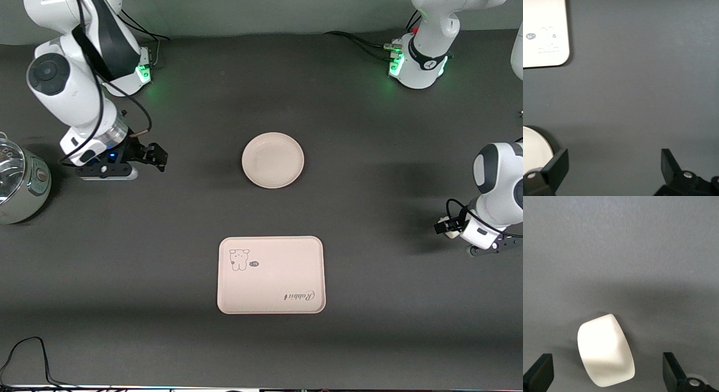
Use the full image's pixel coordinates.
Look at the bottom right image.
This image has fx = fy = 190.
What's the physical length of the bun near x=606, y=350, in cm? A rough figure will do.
6 centimetres

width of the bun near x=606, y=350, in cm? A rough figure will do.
4 centimetres

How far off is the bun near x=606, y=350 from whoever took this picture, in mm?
154 millimetres

